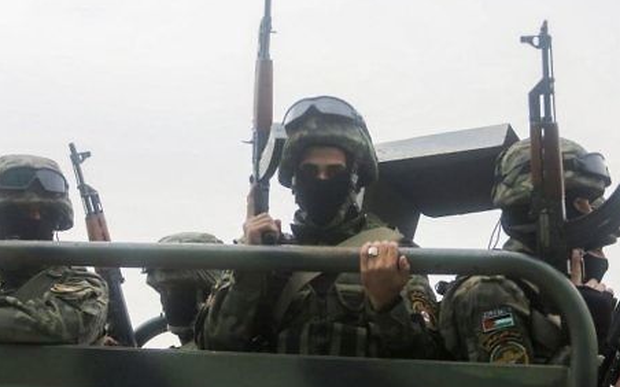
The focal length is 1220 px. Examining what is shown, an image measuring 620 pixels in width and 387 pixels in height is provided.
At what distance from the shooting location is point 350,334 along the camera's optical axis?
11.5ft

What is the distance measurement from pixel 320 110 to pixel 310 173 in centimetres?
23

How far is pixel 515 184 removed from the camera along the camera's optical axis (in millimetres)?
4001

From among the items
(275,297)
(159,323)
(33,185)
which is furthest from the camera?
(159,323)

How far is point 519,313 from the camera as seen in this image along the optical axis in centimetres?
343

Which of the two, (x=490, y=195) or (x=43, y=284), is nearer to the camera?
(x=43, y=284)

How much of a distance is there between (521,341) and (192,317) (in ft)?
8.73

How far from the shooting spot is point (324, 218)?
3.93 meters

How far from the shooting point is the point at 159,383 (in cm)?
286

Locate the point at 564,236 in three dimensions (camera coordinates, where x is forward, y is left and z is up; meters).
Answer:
(3.47, -0.73, -0.12)

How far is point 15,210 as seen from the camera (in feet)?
15.2

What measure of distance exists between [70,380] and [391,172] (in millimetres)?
2251

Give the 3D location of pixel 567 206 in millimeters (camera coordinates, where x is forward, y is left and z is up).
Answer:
(4099, -870, -44)

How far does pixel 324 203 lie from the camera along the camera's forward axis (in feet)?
12.8

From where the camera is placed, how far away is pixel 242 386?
9.25ft

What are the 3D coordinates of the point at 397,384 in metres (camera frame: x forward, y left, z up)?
(2.75, -0.20, -0.43)

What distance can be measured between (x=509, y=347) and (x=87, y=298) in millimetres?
1448

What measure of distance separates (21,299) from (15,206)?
3.87ft

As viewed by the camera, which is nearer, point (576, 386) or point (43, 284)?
point (576, 386)

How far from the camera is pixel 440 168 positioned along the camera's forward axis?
15.8 feet

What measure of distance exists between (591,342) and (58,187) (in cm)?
262

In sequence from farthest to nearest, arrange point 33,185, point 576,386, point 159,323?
1. point 159,323
2. point 33,185
3. point 576,386

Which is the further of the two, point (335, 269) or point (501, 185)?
point (501, 185)
